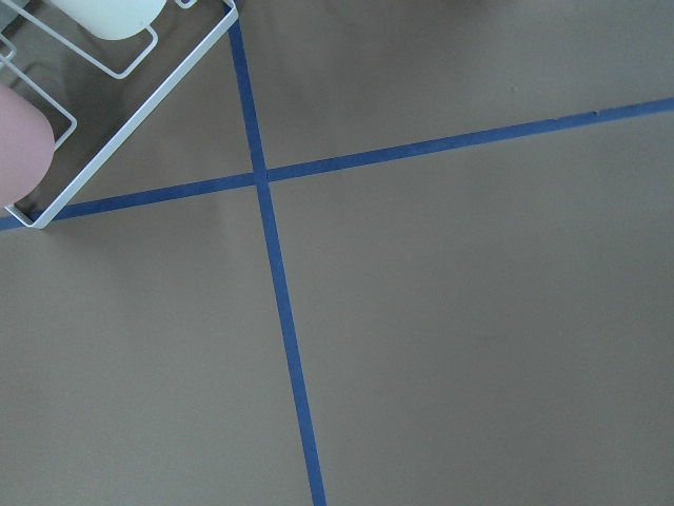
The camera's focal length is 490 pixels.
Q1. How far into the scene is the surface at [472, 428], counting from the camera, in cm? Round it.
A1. I'd estimate 38 centimeters.

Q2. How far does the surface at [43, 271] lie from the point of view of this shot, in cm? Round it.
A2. Approximately 37 centimeters.

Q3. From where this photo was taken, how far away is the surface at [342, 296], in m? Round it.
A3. The depth is 0.38 meters.

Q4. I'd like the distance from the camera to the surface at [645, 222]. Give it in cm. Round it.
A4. The surface at [645, 222] sits about 38 centimeters away.

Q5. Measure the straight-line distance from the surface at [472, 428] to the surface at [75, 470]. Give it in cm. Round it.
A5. Around 30 centimeters.

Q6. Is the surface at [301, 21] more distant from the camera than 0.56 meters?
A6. No

